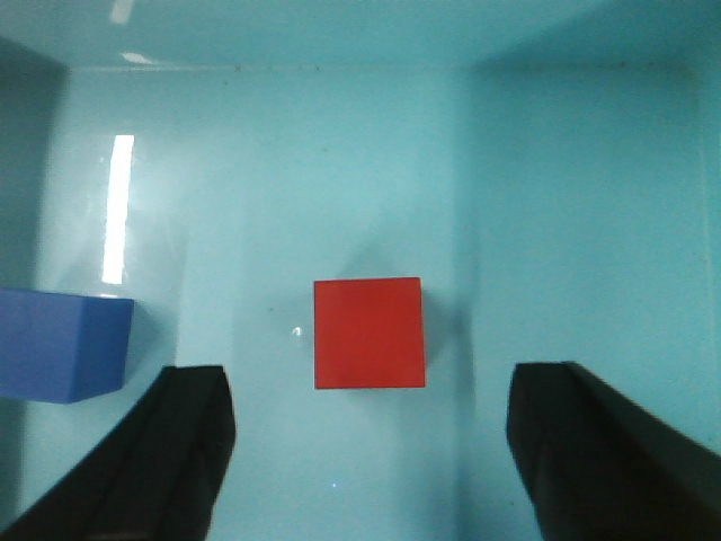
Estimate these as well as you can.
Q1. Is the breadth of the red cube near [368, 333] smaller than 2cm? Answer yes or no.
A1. No.

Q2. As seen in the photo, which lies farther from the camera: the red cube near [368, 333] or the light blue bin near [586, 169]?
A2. The light blue bin.

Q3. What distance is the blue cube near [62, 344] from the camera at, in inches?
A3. 7.3in.

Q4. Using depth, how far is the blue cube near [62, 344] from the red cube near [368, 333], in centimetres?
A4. 10.1cm.

